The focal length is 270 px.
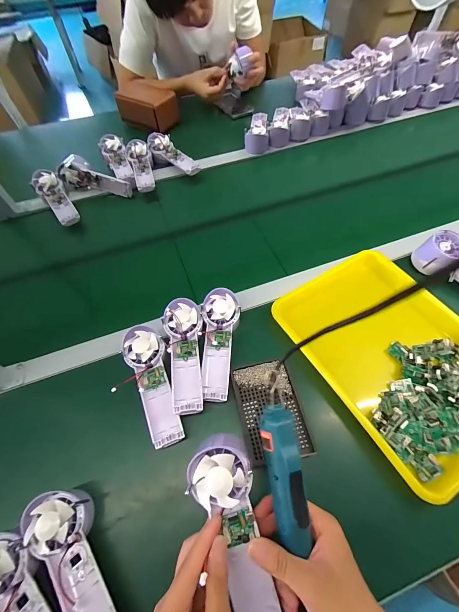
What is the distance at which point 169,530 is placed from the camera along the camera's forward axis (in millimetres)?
325

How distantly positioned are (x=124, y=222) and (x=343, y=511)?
71.9cm

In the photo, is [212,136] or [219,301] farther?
[212,136]

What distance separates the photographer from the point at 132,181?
2.163ft

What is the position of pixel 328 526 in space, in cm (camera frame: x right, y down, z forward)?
(9.7, 21.6, 26.8)

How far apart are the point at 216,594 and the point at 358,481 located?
0.759ft

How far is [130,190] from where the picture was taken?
66.9 centimetres

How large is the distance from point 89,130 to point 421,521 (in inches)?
58.41

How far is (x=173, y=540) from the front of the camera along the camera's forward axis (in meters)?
0.321

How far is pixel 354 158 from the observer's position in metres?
0.886

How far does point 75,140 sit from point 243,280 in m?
0.966

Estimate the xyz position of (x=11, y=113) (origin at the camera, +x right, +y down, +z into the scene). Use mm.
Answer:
(-857, -755, 1077)

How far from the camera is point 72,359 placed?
1.493 feet

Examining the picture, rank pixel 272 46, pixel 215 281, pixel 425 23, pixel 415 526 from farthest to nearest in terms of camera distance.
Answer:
pixel 272 46, pixel 425 23, pixel 215 281, pixel 415 526

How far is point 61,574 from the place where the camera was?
29.5cm

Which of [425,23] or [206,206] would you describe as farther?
[425,23]

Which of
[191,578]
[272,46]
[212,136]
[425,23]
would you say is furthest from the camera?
[272,46]

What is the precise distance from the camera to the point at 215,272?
661 mm

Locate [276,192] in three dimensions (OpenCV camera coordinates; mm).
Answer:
(158, -382, 917)

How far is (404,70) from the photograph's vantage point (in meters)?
0.773

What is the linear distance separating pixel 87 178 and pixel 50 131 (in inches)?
24.22

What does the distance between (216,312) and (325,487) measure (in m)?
0.291
